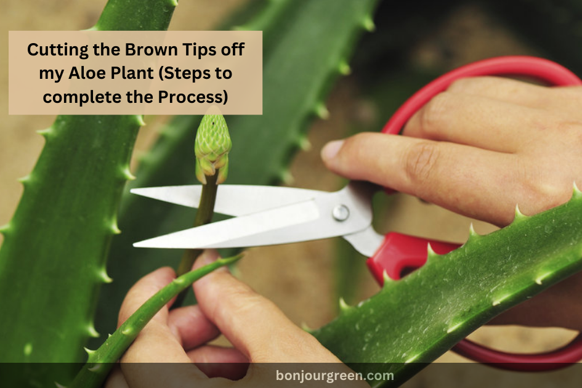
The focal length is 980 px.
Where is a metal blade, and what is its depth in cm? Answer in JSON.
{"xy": [280, 225], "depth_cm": 38.9}
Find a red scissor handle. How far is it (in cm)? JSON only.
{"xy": [416, 247], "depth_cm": 39.5}
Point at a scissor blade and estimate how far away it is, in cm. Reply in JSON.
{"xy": [231, 196], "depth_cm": 38.9}
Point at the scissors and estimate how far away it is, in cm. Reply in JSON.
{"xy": [356, 215], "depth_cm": 40.4}
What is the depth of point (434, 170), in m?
0.376
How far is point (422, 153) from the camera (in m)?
0.380
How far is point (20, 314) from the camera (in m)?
0.389
